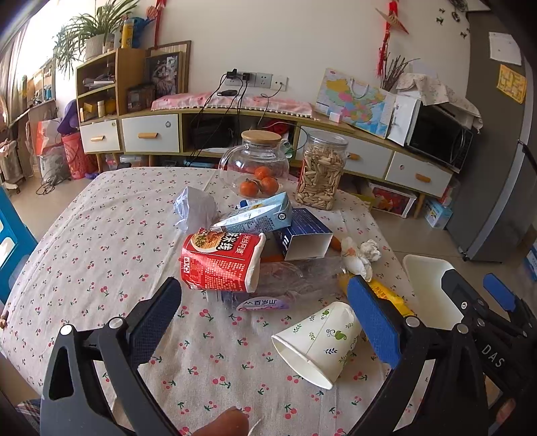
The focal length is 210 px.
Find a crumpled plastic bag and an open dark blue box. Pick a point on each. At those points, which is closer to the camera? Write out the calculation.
Crumpled plastic bag: pixel (195, 206), depth ≈ 29.7 cm
Open dark blue box: pixel (303, 237), depth ≈ 26.2 cm
Compare the depths: 26.2 < 29.7
Closer to the camera: open dark blue box
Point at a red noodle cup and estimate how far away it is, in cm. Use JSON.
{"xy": [221, 260], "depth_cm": 19.8}
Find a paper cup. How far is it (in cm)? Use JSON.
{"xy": [319, 341], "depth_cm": 16.9}
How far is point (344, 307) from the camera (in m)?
0.201
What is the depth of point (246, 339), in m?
0.212
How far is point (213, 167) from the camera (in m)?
1.023
